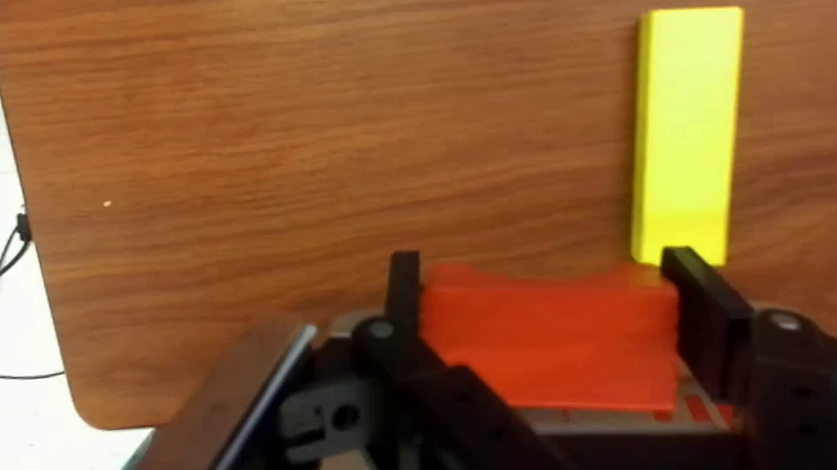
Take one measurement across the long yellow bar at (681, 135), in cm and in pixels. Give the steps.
Real size ≈ 3.3 cm
Edge pixels: (635, 134), (735, 138)
Size in the image = √((735 − 635)² + (138 − 134)²) = 100 px
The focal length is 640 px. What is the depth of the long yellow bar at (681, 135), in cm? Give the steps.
Depth = focal length × real size ÷ size in the image = 640 × 3.3 ÷ 100 = 21.1 cm
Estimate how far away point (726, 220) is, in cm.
24.8
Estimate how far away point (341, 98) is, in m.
0.24
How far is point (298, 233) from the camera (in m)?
0.26
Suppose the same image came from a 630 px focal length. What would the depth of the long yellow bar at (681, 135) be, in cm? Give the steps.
Depth = focal length × real size ÷ size in the image = 630 × 3.3 ÷ 100 = 20.8 cm
